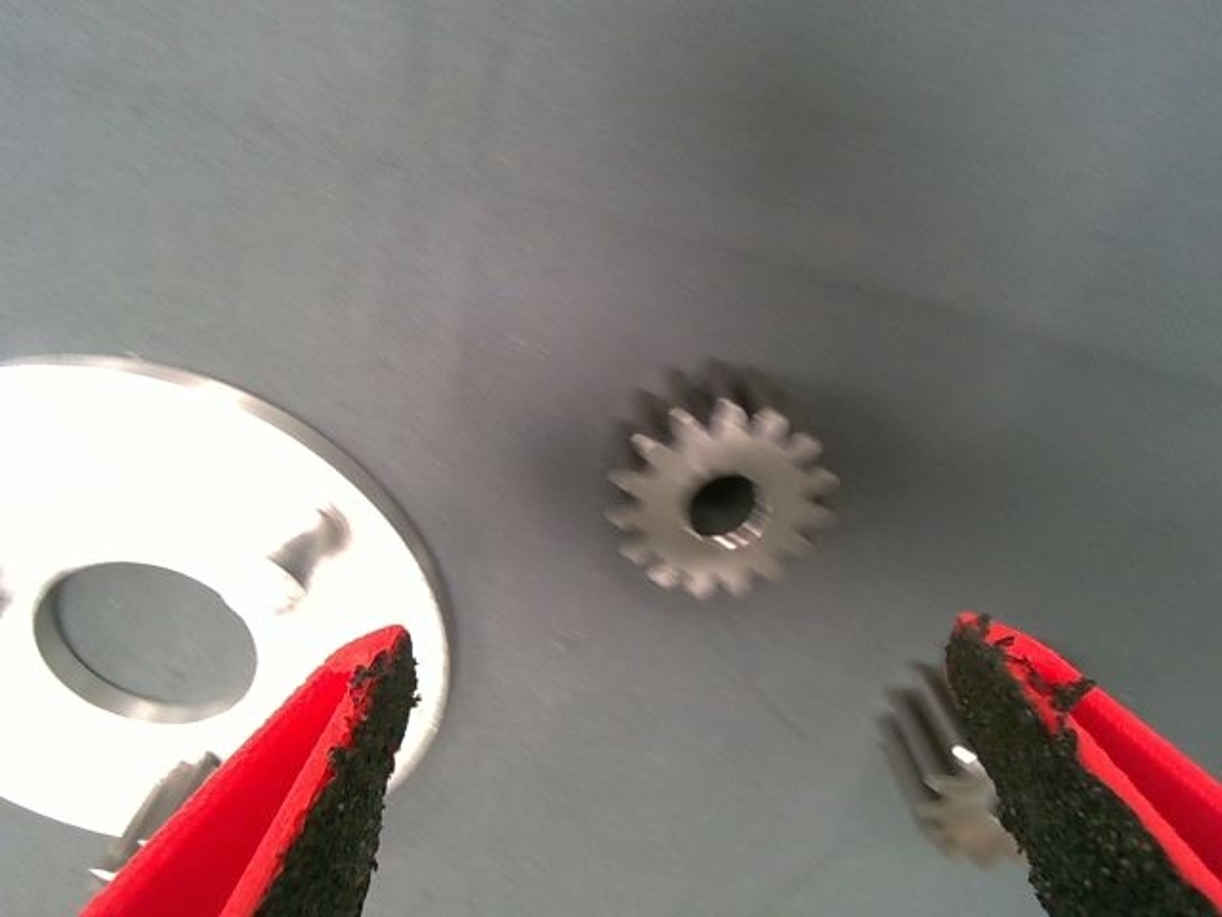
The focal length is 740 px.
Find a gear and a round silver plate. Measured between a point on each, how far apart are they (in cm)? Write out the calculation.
Gear: at (722, 486), depth ≈ 15.0 cm
Round silver plate: at (138, 463), depth ≈ 15.2 cm
Gap in the image plane ≈ 12.2 cm
Depth gap = 15.2 - 15.0 = 0.2 cm
Total distance = sqrt(gap in the image plane^2 + depth gap^2) = sqrt(12.2^2 + 0.2^2) = 12.2 cm
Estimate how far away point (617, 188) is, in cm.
14.3
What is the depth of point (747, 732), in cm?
20.4
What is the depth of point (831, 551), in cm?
18.1
